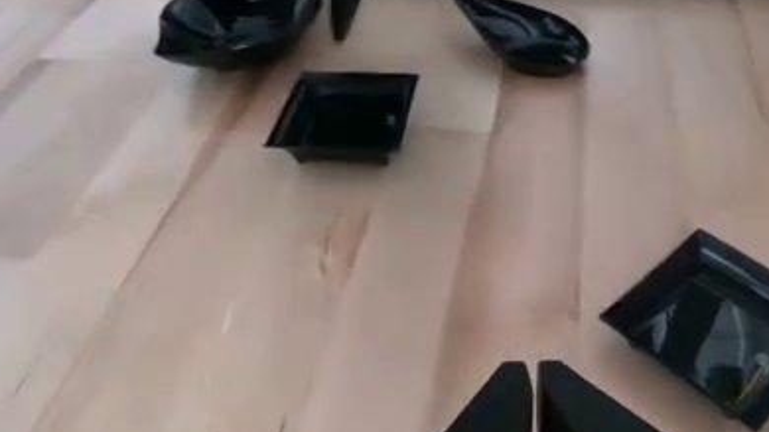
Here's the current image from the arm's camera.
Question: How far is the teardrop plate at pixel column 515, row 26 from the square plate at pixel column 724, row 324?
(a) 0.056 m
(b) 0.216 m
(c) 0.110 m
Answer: b

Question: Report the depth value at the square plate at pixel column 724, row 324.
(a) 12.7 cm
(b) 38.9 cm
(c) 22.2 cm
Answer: c

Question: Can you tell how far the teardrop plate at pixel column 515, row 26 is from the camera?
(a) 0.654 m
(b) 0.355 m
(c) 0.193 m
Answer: b

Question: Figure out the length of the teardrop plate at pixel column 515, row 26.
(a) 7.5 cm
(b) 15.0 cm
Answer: a

